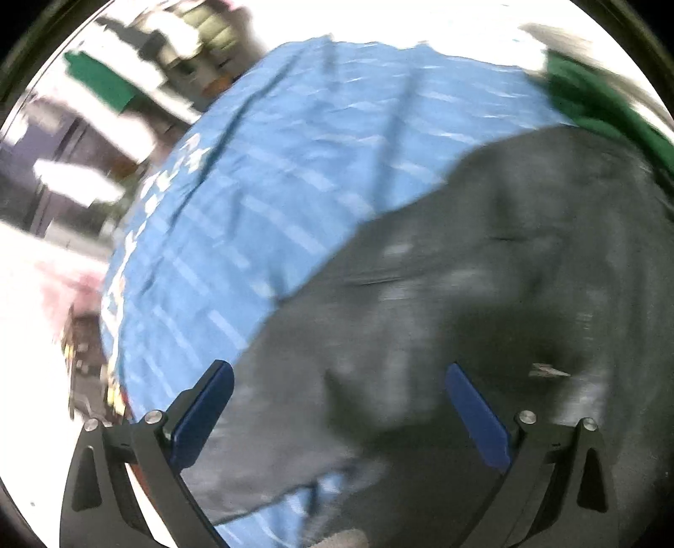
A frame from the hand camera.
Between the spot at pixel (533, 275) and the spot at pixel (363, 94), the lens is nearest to the spot at pixel (533, 275).
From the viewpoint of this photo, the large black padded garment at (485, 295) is 14.7 cm away.
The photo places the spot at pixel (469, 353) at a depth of 14.2 cm.
